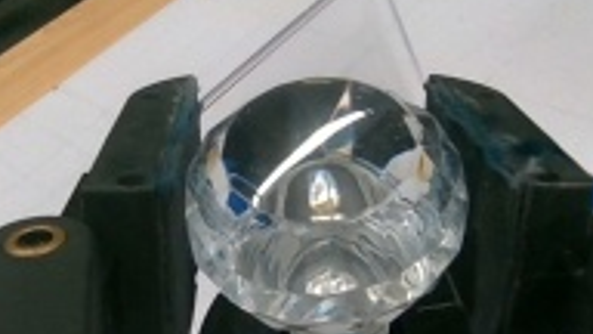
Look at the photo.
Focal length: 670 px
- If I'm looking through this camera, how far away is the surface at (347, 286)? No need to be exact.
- 0.08 m
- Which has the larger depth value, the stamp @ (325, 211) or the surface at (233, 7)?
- the surface at (233, 7)
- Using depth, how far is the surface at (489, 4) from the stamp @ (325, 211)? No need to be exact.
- 0.36 m
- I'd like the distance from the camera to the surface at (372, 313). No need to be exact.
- 0.08 m
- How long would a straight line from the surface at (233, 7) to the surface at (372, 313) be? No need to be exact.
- 0.39 m
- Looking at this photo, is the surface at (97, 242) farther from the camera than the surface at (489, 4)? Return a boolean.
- false
